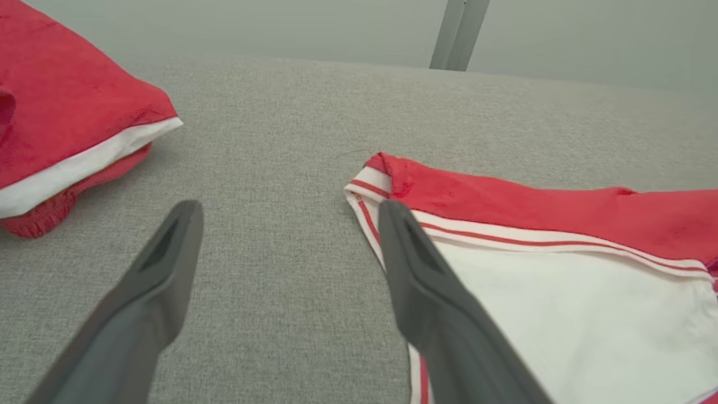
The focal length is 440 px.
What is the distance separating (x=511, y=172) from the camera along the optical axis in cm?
34.7

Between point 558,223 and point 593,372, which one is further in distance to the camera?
point 558,223

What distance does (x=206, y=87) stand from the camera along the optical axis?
0.382m

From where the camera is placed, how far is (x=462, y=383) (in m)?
0.072

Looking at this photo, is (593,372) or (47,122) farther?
(593,372)

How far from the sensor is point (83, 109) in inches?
8.60

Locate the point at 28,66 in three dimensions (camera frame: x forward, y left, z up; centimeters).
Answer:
(20.3, 17.5, 7.3)

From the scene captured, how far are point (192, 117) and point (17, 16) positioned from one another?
143 millimetres

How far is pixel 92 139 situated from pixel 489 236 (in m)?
0.235

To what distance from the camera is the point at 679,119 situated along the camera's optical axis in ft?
1.660

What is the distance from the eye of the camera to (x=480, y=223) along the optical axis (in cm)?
28.6

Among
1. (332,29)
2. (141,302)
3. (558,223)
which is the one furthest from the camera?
(332,29)

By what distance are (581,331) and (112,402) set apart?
0.237 m

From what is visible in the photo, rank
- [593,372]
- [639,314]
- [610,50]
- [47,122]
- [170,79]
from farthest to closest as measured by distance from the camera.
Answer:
[610,50], [170,79], [639,314], [593,372], [47,122]

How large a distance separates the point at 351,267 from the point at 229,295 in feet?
0.226

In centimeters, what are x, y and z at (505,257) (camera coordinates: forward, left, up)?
(27.0, -8.1, -3.1)

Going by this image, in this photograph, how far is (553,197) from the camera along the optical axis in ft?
1.026

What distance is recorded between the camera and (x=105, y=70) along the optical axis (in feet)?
0.787

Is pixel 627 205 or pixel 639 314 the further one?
pixel 627 205

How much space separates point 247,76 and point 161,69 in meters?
0.086

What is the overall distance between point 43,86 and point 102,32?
0.605 metres

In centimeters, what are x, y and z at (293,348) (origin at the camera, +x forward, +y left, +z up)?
(20.7, 3.1, -6.9)

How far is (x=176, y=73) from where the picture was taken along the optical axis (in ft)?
1.320
